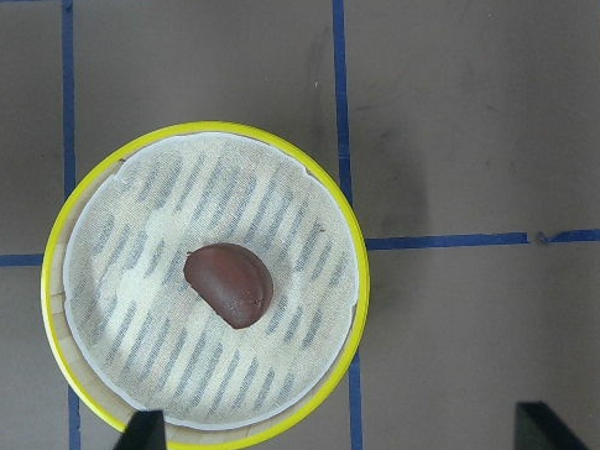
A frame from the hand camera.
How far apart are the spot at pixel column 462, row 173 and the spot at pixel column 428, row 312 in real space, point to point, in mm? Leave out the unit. 124
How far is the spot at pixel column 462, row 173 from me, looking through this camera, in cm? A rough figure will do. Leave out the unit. 50
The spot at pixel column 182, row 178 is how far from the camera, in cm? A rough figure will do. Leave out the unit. 42
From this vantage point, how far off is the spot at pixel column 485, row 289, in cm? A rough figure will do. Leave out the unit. 50
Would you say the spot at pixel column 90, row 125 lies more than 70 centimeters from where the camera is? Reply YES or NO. NO.
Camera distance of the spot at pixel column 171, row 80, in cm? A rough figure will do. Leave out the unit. 51
